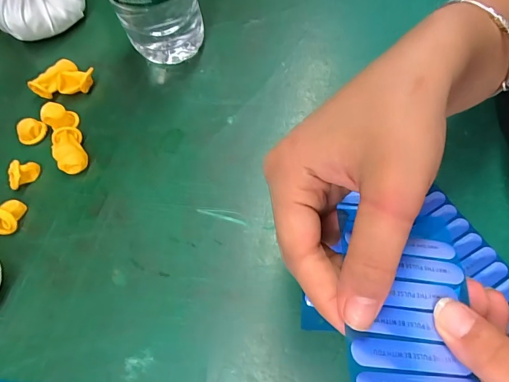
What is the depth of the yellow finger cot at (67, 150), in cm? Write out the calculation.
Edges: (69, 126), (69, 174)
True span ~ 3.6 cm
Span in pixels = 174 - 126 = 48 px
Focal length ~ 360 px
Depth = focal length * true span / span in pixels = 360 * 3.6 / 48 = 27.0 cm
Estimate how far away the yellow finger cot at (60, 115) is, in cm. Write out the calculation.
Edges: (41, 107), (77, 127)
True span ~ 3.2 cm
Span in pixels = sqrt((77 - 41)**2 + (127 - 107)**2) = 41 px
Depth = focal length * true span / span in pixels = 360 * 3.2 / 41 = 28.1 cm
